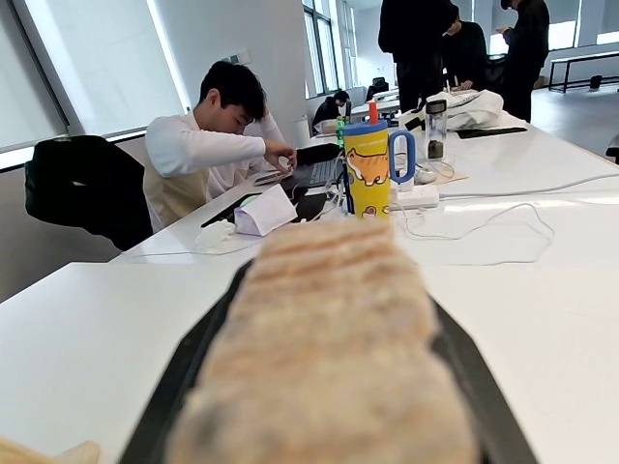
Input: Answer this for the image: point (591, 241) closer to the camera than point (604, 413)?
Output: No
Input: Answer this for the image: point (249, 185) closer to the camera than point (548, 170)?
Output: No
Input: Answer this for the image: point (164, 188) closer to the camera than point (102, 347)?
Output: No
